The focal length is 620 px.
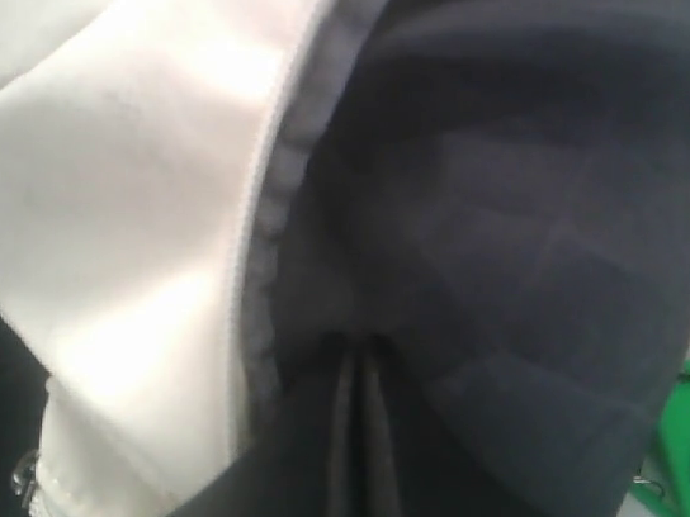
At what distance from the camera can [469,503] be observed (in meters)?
0.069

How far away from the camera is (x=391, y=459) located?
0.256ft

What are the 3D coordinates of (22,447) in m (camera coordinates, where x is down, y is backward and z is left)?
(0.098, -0.338, 0.167)

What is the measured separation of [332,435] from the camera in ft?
0.274

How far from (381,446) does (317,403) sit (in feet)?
0.043

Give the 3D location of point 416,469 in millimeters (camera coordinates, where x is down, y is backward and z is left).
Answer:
(25, -76, -9)

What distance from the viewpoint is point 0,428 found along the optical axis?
0.343 metres

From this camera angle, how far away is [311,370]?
0.331ft

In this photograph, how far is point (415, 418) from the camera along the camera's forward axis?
8.8 cm

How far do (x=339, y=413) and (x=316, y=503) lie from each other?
0.022 m

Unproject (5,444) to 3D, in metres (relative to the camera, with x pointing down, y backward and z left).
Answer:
(0.097, -0.341, 0.177)

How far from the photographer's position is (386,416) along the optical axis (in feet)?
0.291

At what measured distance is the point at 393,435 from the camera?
8.4cm

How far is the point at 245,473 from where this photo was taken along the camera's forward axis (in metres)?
0.074

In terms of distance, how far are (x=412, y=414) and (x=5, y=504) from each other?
32.7 centimetres
